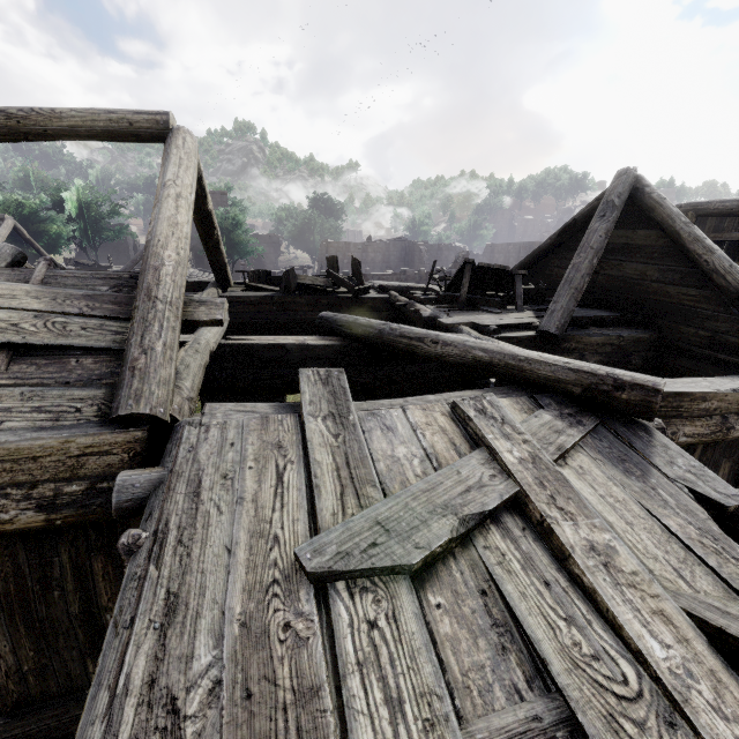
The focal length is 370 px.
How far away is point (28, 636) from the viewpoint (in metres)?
3.41

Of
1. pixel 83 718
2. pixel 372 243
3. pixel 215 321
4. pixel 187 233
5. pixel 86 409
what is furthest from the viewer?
pixel 372 243

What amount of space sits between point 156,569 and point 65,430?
1663 millimetres

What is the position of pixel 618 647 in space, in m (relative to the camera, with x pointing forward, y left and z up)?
(1.95, -1.31, -1.46)

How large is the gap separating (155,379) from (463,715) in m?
3.19

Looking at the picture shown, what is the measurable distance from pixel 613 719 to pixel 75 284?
5716 millimetres

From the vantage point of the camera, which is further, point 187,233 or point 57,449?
point 187,233

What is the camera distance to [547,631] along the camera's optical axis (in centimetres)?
199

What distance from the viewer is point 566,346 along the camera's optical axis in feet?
23.5

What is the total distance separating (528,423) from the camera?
11.8 ft

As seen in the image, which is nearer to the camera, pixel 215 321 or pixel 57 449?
pixel 57 449

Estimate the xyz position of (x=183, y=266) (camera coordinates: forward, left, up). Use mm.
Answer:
(4277, 2159, 1196)

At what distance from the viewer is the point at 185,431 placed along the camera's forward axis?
310cm

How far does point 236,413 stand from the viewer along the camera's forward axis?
3.41 metres

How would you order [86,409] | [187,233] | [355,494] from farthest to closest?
[187,233] → [86,409] → [355,494]

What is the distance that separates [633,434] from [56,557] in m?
5.47

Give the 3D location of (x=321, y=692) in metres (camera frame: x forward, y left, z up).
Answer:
(1.70, 0.22, -1.49)

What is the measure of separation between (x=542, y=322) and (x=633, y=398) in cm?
351

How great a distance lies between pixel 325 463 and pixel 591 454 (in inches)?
95.4

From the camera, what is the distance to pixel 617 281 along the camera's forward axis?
877cm

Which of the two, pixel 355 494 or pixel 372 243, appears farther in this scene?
pixel 372 243

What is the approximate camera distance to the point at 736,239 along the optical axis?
1029 cm

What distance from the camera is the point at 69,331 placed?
12.0 ft
